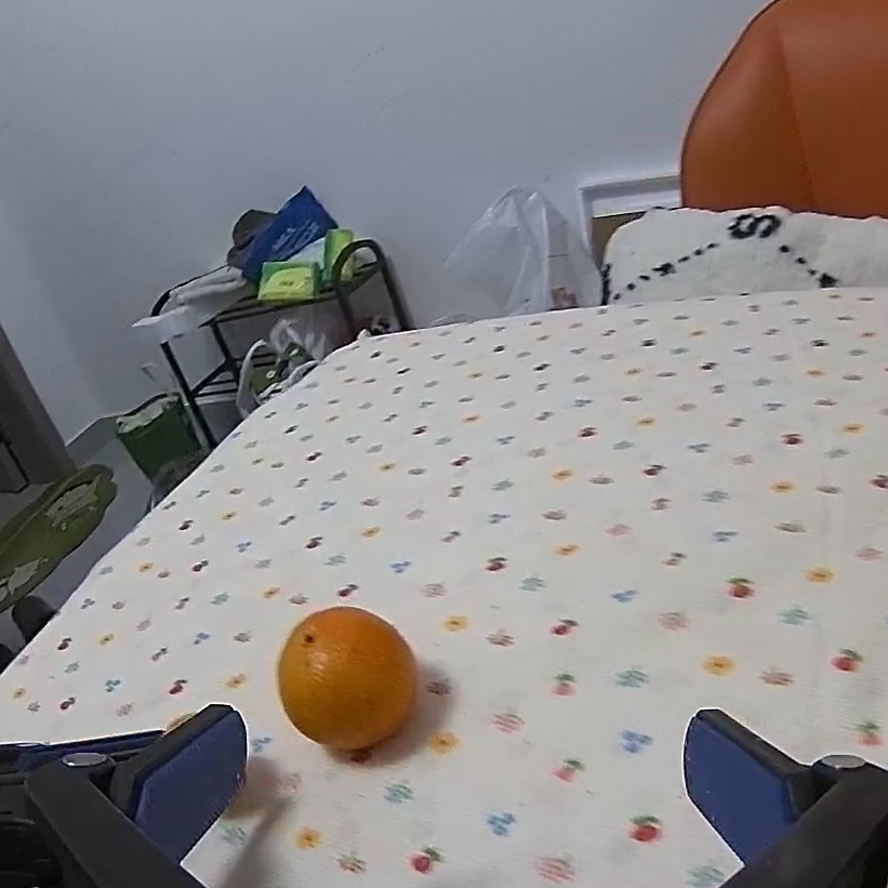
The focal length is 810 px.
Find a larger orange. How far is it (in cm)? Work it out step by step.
Pixel: (345, 671)
Edge pixels: (285, 645), (408, 712)
Size in pixels = √((408 - 285)² + (712 - 645)²) = 140 px
Actual size ≈ 4.0 cm
Distance from the camera = focal length · actual size / size in pixels = 810 · 4.0 / 140 = 23.1 cm
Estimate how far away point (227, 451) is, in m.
0.44
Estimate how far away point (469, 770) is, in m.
0.21
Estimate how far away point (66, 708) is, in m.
0.29
